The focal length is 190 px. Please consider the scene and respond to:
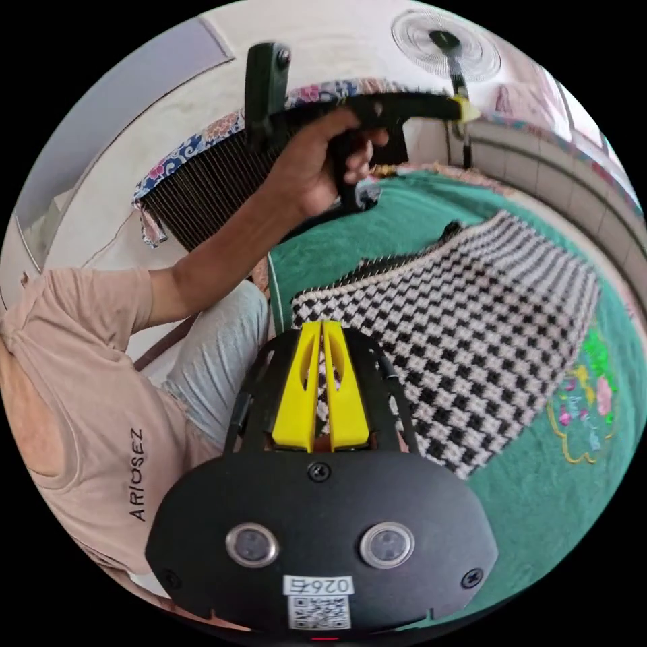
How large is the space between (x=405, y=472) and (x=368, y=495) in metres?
0.013

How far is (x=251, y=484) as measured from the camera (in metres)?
0.041

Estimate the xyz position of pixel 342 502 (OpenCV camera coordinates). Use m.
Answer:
(0.004, 0.044, 0.038)

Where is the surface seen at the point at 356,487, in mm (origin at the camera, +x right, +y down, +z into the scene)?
(8, 42, 41)

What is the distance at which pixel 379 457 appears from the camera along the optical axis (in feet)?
0.157

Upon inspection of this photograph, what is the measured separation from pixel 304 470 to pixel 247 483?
0.017m

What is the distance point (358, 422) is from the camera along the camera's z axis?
0.066 metres

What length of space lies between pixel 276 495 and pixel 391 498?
3.1cm

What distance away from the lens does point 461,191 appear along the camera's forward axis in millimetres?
271

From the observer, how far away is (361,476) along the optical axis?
0.044 meters

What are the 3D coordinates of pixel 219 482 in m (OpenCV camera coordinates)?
(-0.031, 0.044, 0.040)

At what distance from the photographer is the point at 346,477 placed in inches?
1.72

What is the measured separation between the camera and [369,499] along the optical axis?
1.49 inches

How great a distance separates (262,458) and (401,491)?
41 millimetres

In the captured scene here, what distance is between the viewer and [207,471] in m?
0.042

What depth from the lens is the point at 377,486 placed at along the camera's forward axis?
4.1 cm
